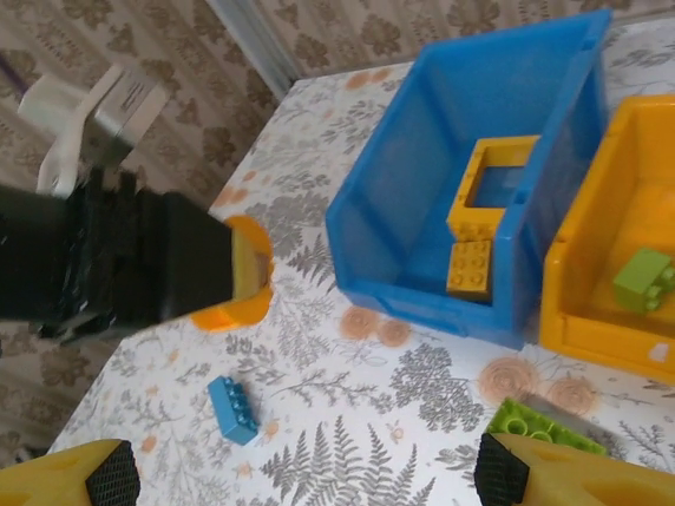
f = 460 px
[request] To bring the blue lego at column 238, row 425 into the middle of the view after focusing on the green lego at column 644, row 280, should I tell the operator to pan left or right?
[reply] left
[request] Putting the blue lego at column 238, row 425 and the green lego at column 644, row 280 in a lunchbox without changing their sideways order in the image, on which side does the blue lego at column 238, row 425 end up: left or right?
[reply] left
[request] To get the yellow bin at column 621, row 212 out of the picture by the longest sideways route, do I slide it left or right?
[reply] left
